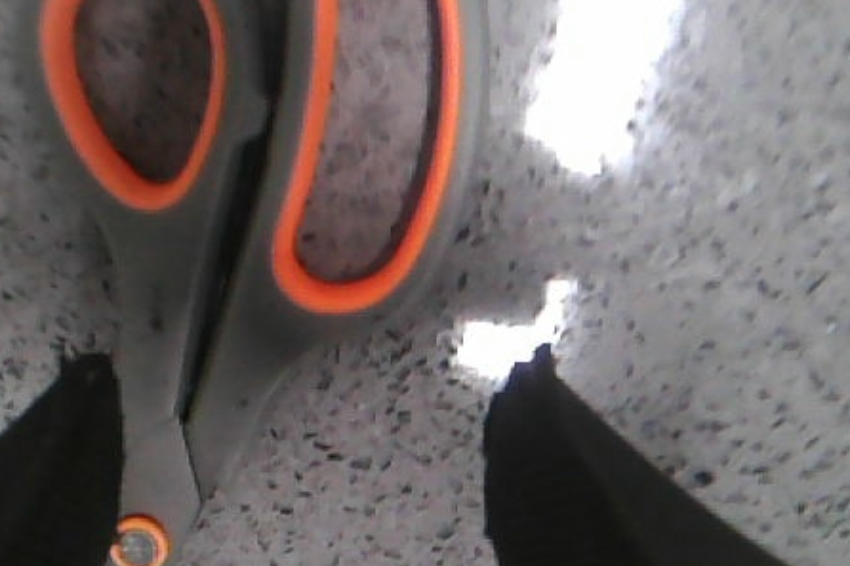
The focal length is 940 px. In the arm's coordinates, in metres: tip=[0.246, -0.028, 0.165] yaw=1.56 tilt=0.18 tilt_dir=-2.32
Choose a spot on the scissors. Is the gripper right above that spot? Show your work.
Scissors: at (222, 302)
Spot straight below the gripper: (335, 303)
Gap right in the picture ≈ -0.020 m
Gap up in the picture ≈ -0.002 m
Picture right, in the arm's axes = (cos(yaw), sin(yaw)) = (cos(1.56), sin(1.56)) = (0.011, 1.000)
Picture up, in the arm's axes = (-sin(yaw), cos(yaw)) = (-1.000, 0.011)
Move = gap right * picture right + gap up * picture up = -0.020 * (0.011, 1.000) + (-0.002) * (-1.000, 0.011) = (0.002, -0.020) m
Goal = tip + move = (0.246, -0.028) + (0.002, -0.020) = (0.248, -0.048) m
Length of the move = sqrt(0.002^2 + (-0.020)^2) = 0.02010 m
Lined up (within 0.02 m)? 0.02010 >= 0.02, so no
